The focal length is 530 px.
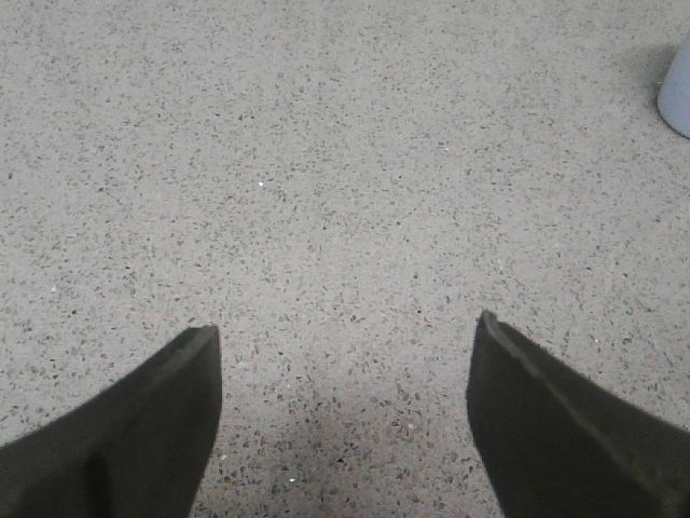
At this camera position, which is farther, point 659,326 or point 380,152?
point 380,152

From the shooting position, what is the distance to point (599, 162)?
0.326 m

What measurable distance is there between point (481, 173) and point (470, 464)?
6.38 inches

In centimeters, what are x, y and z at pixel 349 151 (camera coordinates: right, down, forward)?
(0.2, -5.0, 31.4)

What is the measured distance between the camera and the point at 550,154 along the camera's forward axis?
0.326 metres

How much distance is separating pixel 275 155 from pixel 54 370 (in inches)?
6.11

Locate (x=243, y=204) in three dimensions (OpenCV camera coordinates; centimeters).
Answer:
(-5.6, -1.7, 28.8)

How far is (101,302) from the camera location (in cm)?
25.3

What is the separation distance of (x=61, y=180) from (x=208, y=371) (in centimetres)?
22.5

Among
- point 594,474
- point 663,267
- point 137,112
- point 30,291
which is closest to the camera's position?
point 594,474

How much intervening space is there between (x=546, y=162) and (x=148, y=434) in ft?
0.967

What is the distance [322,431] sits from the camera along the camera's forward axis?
231mm

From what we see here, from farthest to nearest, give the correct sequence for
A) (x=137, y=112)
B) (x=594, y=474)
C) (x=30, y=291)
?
1. (x=137, y=112)
2. (x=30, y=291)
3. (x=594, y=474)

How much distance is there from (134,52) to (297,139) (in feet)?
0.410

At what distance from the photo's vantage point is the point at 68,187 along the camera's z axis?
0.934ft

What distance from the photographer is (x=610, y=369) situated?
25.7cm

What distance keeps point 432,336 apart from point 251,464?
0.101 meters

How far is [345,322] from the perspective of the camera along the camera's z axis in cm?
25.8

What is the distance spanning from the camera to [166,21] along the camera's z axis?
1.177 feet

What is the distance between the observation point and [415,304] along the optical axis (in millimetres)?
266

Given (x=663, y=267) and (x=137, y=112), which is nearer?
(x=663, y=267)

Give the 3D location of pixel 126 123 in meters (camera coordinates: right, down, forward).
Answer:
(-0.128, -0.065, 0.310)

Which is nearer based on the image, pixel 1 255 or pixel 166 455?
pixel 166 455
